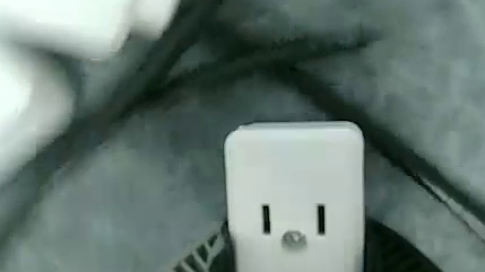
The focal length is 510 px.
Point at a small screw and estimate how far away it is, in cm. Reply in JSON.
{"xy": [293, 239], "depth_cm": 11.1}
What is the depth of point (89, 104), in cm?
12.1
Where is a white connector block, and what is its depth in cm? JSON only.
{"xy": [296, 211], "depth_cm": 11.0}
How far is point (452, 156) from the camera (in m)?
0.128
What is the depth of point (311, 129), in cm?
10.6
